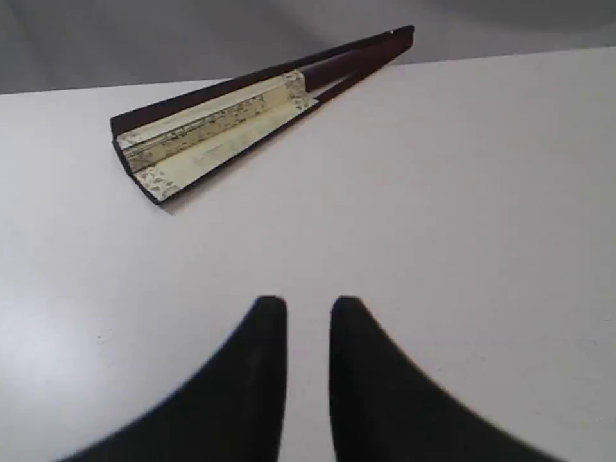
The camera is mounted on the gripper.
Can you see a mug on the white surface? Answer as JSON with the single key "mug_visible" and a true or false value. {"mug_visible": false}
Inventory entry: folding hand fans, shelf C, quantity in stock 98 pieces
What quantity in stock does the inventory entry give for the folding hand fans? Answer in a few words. 98 pieces
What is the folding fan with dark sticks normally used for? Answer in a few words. Cooling yourself by hand
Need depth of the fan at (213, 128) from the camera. 560mm.
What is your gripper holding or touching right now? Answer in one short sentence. My gripper isn't holding or touching anything.
